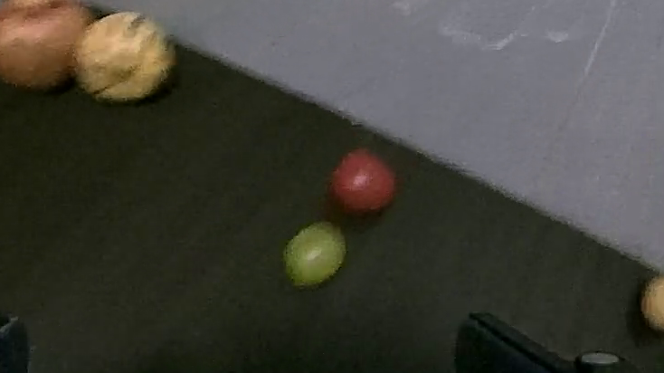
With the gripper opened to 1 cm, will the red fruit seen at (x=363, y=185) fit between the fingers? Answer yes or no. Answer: No.
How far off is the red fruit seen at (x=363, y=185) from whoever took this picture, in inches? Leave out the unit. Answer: 12.8
